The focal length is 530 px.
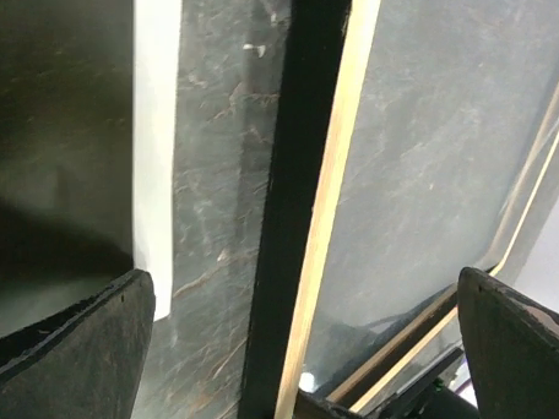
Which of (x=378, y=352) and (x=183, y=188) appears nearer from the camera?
(x=183, y=188)

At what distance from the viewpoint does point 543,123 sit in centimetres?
44.4

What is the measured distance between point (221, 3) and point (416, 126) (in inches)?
5.85

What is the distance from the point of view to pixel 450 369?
0.59m

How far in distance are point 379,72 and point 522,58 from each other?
6.77 inches

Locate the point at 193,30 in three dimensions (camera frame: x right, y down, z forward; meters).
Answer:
(-0.022, -0.047, 0.139)

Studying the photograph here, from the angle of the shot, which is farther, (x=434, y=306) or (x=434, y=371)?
(x=434, y=371)

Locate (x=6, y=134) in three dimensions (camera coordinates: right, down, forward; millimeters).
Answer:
(-56, -16, 113)

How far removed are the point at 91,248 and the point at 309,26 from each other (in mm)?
91

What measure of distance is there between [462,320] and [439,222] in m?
0.23

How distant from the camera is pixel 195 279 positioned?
0.19m

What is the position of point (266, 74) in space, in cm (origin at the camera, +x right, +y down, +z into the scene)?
(-0.4, -4.2, 16.6)

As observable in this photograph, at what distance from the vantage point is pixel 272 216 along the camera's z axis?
0.20 m

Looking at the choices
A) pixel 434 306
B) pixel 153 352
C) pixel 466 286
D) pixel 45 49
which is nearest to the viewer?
pixel 45 49

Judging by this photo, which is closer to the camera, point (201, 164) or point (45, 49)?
point (45, 49)

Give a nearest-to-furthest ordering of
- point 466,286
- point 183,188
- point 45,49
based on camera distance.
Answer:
point 45,49 < point 466,286 < point 183,188

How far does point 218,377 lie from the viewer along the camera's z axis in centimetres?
23.2

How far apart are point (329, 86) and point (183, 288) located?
0.277ft

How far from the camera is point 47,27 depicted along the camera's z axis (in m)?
0.11

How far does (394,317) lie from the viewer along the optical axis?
0.38 metres

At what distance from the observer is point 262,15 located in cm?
15.4

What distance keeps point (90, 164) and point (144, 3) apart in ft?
0.13

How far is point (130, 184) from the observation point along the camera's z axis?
14.3 cm
